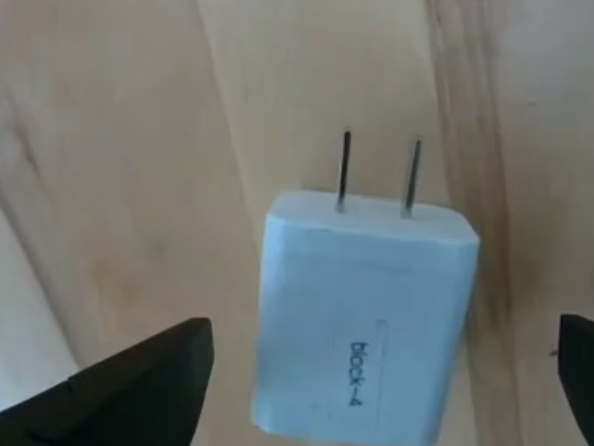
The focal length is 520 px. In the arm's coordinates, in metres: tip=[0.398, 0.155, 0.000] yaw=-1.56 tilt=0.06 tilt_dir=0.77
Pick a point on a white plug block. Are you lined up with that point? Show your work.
White plug block: pixel (364, 321)
Where the gripper would land: (387, 335)
Error right in the picture: about -0.005 m
Error up in the picture: about 0.011 m
Picture right, in the arm's axes = (cos(yaw), sin(yaw)) = (cos(-1.56), sin(-1.56)) = (0.011, -1.000)
Picture up, in the arm's axes = (-sin(yaw), cos(yaw)) = (1.000, 0.011)
Move = error right * picture right + error up * picture up = -0.005 * (0.011, -1.000) + 0.011 * (1.000, 0.011) = (0.011, 0.005) m
New position = tip + move = (0.398, 0.155) + (0.011, 0.005) = (0.409, 0.160) m
Distance to move = sqrt(0.011^2 + 0.005^2) = 0.012 m
Lined up (within 0.02 m)? 0.012 < 0.02, so yes
